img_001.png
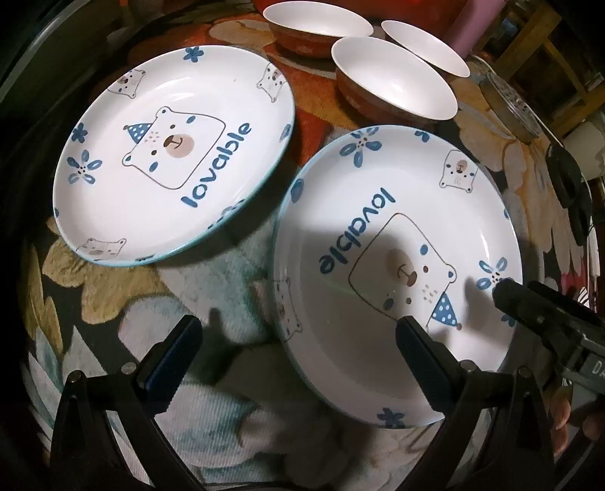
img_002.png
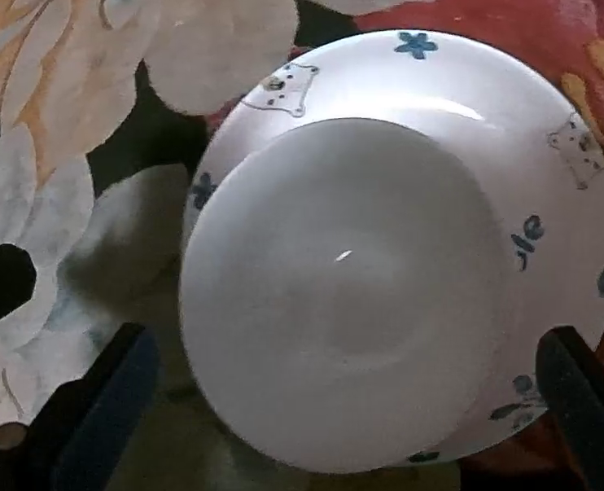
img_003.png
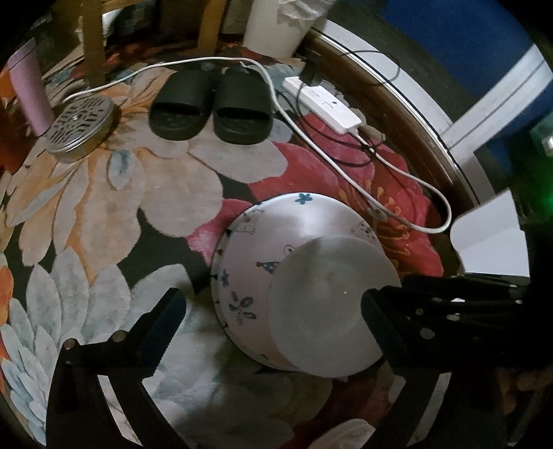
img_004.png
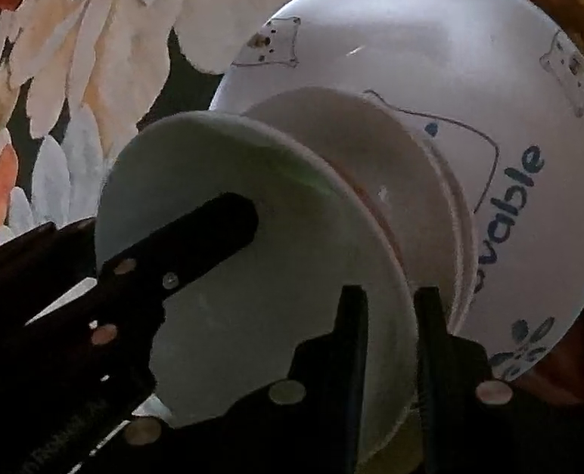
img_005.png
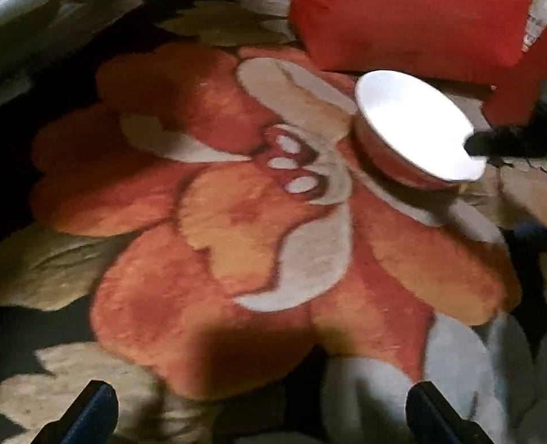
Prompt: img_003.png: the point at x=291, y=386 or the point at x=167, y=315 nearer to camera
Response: The point at x=167, y=315

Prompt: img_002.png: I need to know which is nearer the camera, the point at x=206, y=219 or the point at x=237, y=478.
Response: The point at x=206, y=219

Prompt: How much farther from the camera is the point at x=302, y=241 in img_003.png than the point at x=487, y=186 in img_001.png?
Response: 0.109 m

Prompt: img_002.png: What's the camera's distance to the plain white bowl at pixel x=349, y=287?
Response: 0.166 m

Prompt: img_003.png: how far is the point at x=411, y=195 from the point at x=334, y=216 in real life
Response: 0.292 m

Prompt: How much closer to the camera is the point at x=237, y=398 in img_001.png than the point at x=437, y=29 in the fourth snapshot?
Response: 0.059 m

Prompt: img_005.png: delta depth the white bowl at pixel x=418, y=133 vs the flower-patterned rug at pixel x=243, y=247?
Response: 0.063 m

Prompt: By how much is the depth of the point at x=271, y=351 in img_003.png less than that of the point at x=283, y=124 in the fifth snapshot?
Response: 0.098 m

